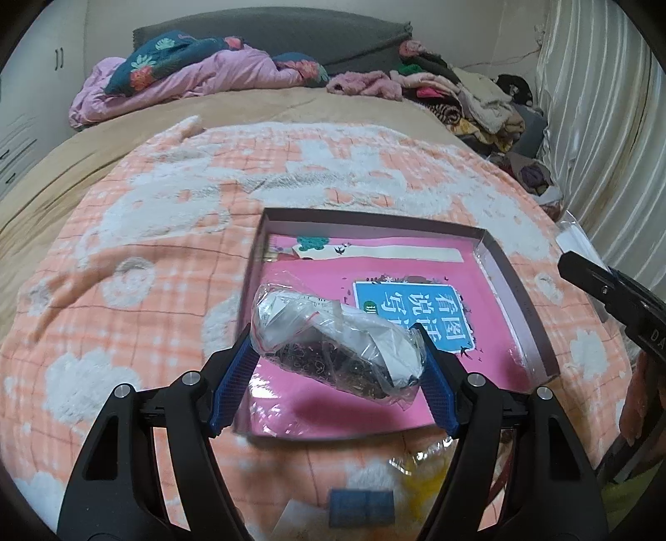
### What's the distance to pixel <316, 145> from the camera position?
approximately 52.2 cm

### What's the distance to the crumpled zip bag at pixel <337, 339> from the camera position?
approximately 9.1 cm

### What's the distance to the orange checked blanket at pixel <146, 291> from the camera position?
approximately 21.7 cm

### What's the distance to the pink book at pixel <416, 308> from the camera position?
approximately 25.0 cm

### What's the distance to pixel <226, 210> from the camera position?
approximately 31.9 cm

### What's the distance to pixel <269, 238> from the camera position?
approximately 29.0 cm

